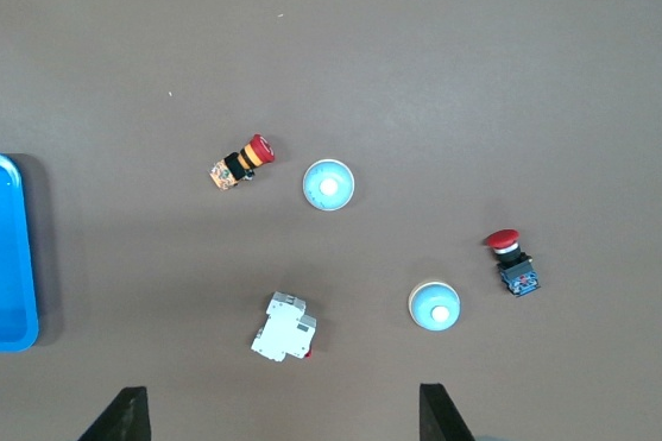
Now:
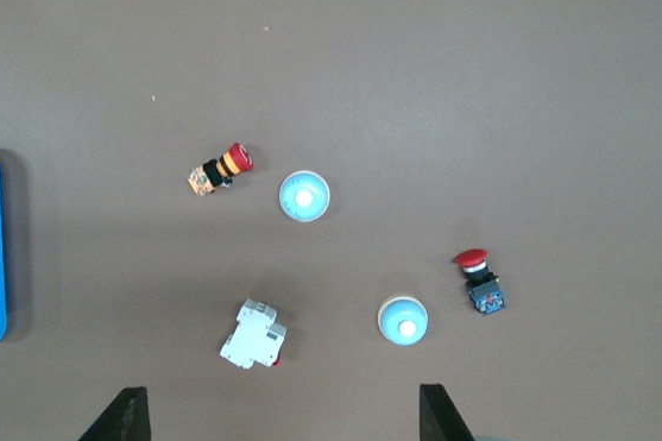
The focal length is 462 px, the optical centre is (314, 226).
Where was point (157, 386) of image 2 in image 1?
[190, 382]
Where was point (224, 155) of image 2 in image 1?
[245, 147]
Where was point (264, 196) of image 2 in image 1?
[288, 187]
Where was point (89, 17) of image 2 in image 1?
[101, 15]
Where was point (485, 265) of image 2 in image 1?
[517, 246]
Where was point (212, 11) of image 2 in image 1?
[224, 0]
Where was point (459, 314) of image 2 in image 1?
[492, 297]
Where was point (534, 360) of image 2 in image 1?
[570, 340]
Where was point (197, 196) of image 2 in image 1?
[220, 191]
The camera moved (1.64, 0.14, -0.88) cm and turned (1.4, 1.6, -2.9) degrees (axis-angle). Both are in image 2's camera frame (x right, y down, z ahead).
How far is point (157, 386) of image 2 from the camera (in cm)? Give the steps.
In image 1: (190, 382)
Lens distortion: small
Without the rotation = (190, 382) rotated by (-1.4, -1.6, 2.9) degrees = (167, 389)
Shift in x = 167 − 157 = 10 px
Pixels from centre = 167 − 314 = -147 px
Depth = (focal length × move right − pixels from centre × move ahead) ÷ shift = (462 × 1.64 − (-147) × (-0.88)) ÷ 10 = (757.68 − 129.36) ÷ 10 = 628.32 ÷ 10 = 62.8 cm
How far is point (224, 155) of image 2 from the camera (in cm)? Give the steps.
In image 1: (245, 147)
Lens distortion: small
Without the rotation = (245, 147) rotated by (-1.4, -1.6, 2.9) degrees = (236, 155)
Shift in x = 236 − 224 = 12 px
Pixels from centre = 236 − 314 = -78 px
Depth = (focal length × move right − pixels from centre × move ahead) ÷ shift = (462 × 1.64 − (-78) × (-0.88)) ÷ 12 = (757.68 − 68.64) ÷ 12 = 689.04 ÷ 12 = 57.4 cm
